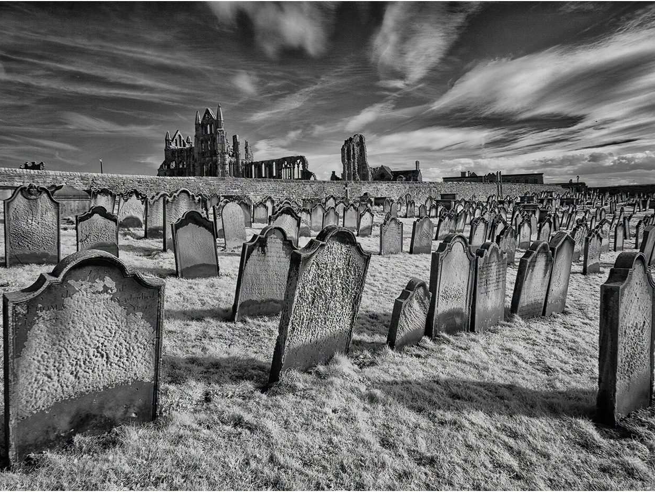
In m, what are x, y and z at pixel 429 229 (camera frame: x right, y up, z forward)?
(3.22, 0.53, 11.07)

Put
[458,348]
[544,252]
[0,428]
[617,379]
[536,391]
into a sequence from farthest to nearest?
[544,252]
[458,348]
[536,391]
[617,379]
[0,428]

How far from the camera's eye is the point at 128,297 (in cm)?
249

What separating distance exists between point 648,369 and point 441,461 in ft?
7.33

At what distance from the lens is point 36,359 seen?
2.12 meters

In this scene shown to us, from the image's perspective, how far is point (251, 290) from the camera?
4.80 meters

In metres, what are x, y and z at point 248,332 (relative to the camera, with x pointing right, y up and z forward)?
(-1.00, -1.08, 4.31)

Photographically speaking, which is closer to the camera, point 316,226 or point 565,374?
point 565,374

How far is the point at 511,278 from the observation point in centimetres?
798

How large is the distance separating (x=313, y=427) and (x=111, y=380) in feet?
4.94

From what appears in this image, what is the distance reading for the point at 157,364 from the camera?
2.63 meters

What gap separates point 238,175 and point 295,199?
17.5m

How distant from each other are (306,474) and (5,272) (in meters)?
6.58

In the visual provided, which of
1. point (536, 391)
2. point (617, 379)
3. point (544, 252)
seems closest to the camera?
point (617, 379)

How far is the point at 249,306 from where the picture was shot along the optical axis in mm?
4791

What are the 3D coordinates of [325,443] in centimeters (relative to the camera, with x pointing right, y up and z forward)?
(-2, -140, 246)

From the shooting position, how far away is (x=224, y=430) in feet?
8.23

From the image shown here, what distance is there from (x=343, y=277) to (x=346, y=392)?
1154mm

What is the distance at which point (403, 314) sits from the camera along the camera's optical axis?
4.07m

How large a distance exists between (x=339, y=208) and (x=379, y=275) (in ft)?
35.6

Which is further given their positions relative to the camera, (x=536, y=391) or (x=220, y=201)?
(x=220, y=201)

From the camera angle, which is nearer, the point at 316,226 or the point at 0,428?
the point at 0,428

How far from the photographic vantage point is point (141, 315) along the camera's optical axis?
2.55m
